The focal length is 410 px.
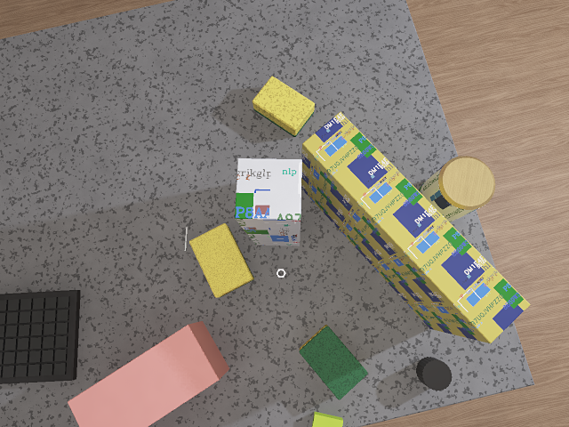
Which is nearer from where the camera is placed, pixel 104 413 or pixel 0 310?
pixel 104 413

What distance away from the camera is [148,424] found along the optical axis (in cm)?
51.4

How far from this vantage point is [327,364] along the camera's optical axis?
22.48 inches

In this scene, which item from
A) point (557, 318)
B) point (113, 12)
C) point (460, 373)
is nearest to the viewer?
point (460, 373)

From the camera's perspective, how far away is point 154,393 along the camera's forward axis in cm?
52.1

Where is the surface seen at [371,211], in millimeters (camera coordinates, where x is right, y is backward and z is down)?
(94, -445, -2)

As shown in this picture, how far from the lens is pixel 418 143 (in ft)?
2.18

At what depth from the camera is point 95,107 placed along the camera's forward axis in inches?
27.35

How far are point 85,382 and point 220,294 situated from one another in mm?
240

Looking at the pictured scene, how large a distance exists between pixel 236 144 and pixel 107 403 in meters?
0.41

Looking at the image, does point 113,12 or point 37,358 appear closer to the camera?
point 37,358

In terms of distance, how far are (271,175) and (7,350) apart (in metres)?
0.50

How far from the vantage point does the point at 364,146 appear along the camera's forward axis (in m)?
0.46

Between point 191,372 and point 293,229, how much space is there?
9.03 inches

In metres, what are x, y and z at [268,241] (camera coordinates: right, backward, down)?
(-0.022, -0.591, 0.040)

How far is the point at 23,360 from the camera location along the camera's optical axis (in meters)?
0.60

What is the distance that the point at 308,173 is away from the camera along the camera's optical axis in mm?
541
